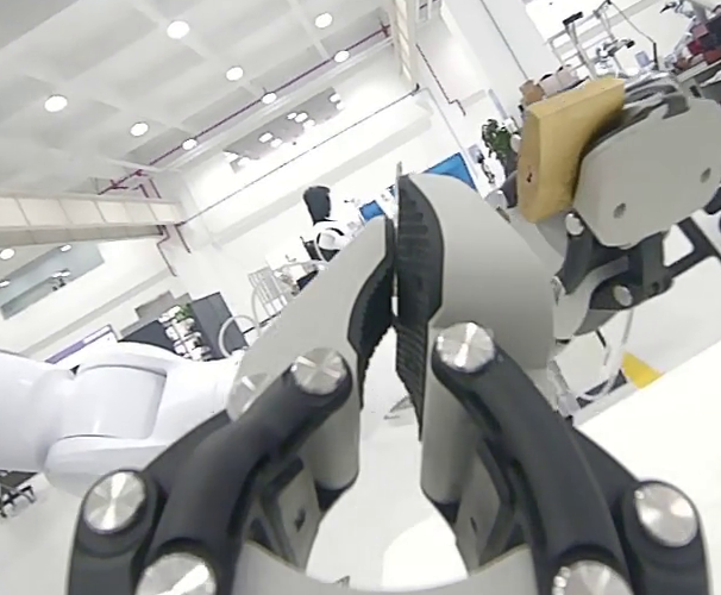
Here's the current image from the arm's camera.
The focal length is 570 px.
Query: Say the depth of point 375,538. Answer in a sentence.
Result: Point 375,538 lies at roughly 7.7 ft from the camera.
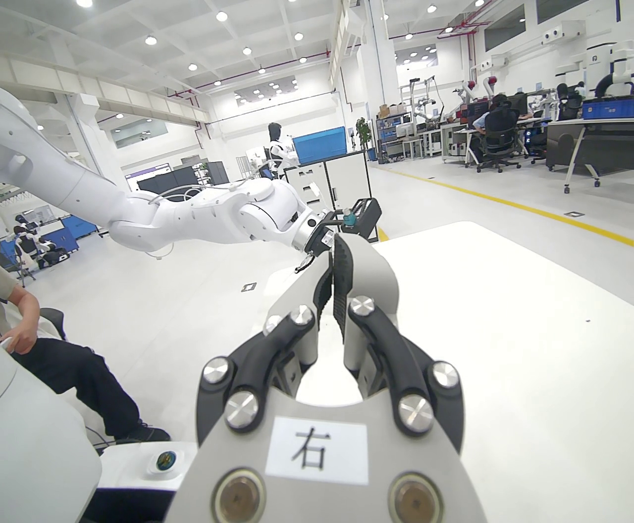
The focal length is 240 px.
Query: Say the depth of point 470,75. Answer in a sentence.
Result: Point 470,75 lies at roughly 20.1 ft from the camera.
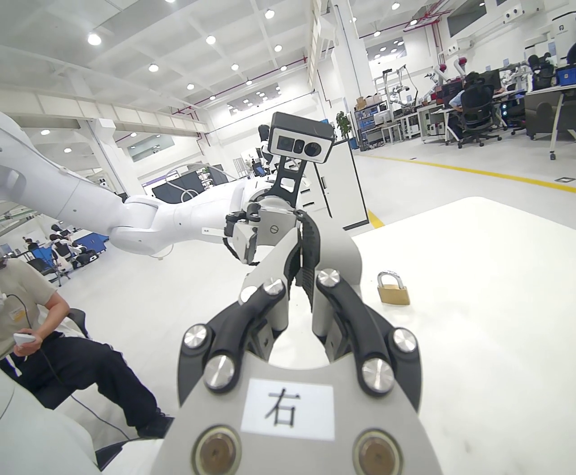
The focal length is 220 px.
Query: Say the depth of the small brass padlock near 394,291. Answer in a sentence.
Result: The small brass padlock near 394,291 lies at roughly 1.1 ft from the camera.
